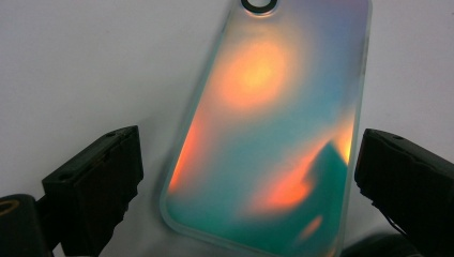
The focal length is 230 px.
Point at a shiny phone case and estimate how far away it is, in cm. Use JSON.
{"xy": [268, 133], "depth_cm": 11.2}
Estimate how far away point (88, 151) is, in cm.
7.0
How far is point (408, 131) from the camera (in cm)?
11.4
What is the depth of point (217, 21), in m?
0.132
